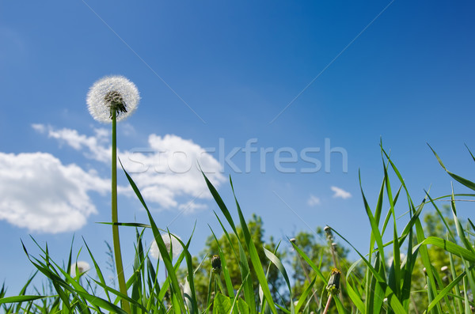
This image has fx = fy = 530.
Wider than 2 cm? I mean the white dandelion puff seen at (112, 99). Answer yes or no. Yes.
